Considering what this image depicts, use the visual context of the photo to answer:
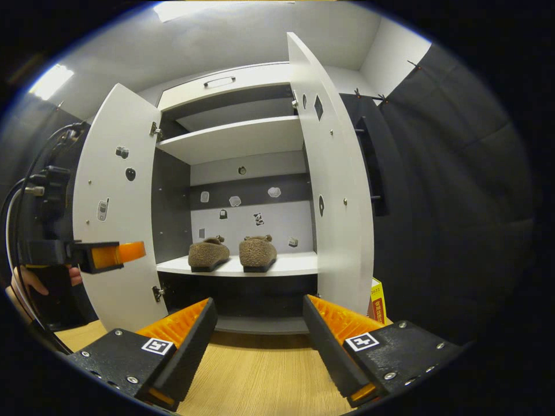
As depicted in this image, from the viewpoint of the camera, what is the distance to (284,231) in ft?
2.33

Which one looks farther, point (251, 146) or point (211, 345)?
point (251, 146)

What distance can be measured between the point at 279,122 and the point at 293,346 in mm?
791

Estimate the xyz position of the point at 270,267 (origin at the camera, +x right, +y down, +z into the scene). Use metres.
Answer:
(-0.014, 0.174, 0.452)

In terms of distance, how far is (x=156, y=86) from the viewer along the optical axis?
4.598 ft

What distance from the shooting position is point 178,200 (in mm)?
647

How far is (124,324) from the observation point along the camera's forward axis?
243 millimetres

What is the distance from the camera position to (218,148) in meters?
0.62

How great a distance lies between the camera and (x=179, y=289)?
0.54m

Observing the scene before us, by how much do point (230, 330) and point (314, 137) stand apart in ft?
1.86

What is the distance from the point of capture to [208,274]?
1.398 feet

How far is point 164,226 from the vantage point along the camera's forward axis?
1.780ft

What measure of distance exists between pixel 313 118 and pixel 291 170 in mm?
430

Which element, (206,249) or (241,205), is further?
(241,205)

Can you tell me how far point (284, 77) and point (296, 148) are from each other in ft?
1.09

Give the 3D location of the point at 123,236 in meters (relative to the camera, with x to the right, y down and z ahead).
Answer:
(-0.379, 0.079, 0.333)

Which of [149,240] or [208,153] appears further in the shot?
[208,153]
